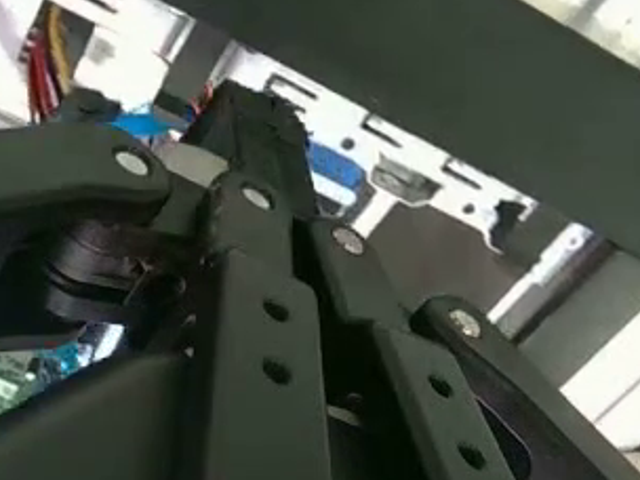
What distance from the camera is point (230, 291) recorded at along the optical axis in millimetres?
90

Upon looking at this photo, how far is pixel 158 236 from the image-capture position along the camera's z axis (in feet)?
0.361

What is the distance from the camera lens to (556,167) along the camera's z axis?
7.64 inches

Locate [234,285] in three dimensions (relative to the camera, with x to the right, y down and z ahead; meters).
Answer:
(-0.009, 0.005, 0.092)

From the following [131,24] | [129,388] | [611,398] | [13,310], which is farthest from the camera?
[611,398]

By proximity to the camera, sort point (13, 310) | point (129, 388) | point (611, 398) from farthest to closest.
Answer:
point (611, 398), point (13, 310), point (129, 388)

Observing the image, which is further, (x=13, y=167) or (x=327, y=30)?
(x=327, y=30)

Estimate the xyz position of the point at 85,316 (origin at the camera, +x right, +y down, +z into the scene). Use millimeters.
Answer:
(-31, 10, 107)

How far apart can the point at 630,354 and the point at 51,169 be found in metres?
0.421

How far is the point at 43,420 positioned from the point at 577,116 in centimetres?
14.6

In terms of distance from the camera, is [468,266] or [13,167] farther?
[468,266]

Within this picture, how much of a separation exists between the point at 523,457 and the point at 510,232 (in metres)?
0.105

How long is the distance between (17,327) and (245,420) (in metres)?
0.043

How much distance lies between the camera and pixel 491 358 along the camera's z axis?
0.119 metres

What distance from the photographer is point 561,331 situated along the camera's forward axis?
0.721 ft

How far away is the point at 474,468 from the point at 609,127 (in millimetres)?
121

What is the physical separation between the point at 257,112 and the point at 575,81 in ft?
0.241

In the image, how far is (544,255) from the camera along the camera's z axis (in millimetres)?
214

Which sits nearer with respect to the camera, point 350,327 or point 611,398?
point 350,327

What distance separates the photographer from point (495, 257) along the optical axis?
0.751 feet

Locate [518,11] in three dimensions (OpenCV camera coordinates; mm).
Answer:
(40, -46, 173)

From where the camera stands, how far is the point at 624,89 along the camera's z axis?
18.5 centimetres

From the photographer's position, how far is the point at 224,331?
84 millimetres
